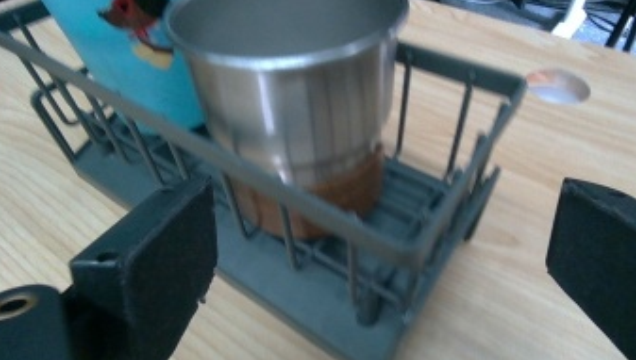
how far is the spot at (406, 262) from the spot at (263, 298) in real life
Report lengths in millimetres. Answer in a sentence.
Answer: The actual distance between the spot at (263, 298) and the spot at (406, 262) is close to 106 mm.
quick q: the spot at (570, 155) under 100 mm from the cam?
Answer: Nope.
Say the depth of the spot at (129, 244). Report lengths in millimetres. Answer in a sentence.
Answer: The image puts the spot at (129, 244) at a depth of 65 mm.
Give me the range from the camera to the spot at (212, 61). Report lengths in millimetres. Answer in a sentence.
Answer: Along the camera's viewing axis, the spot at (212, 61) is 113 mm out.
